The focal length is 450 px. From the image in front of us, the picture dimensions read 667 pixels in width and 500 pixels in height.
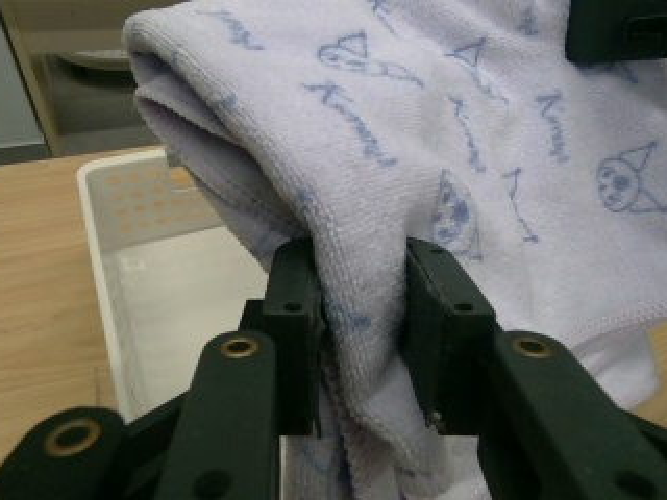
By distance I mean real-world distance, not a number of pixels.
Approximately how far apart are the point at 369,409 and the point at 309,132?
5.4 cm

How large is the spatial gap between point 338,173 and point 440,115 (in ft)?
0.15

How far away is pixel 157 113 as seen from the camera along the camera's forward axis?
3.82 inches

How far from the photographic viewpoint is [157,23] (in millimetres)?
89

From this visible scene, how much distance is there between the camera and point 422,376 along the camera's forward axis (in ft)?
0.28

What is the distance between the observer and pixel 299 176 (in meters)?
0.08

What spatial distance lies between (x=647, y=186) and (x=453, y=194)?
9.8 centimetres

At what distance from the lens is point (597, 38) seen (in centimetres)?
16.7

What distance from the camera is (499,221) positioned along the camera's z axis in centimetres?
11.5

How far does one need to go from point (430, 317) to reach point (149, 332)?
29.2 cm

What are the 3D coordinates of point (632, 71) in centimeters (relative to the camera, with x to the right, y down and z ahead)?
(11.2, -6.7, 17.3)

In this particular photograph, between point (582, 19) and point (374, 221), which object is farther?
point (582, 19)

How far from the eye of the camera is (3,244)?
362 millimetres

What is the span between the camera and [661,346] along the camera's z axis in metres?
0.39

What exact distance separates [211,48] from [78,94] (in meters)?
1.83

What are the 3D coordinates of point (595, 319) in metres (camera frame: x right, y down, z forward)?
(0.074, 0.020, 0.132)

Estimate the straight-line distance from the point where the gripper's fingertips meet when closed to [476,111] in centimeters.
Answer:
6.3

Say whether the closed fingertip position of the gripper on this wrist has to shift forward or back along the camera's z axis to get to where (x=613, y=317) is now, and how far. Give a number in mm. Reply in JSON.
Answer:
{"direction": "forward", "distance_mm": 18}

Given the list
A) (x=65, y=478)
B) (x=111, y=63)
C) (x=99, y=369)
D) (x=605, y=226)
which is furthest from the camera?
(x=111, y=63)

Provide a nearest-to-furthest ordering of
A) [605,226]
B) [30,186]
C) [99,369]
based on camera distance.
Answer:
[605,226] → [99,369] → [30,186]

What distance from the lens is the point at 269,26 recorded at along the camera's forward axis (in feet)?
0.32

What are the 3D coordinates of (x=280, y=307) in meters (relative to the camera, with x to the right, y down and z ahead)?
(-0.009, 0.009, 0.074)

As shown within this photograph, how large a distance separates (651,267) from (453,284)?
0.345 feet

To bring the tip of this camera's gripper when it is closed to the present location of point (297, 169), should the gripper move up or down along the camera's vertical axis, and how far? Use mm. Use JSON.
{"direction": "up", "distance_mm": 21}

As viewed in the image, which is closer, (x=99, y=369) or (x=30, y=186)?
(x=99, y=369)

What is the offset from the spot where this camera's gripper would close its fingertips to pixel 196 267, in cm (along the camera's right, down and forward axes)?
(-11.9, 0.7, 26.1)

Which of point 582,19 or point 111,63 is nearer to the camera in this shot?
point 582,19
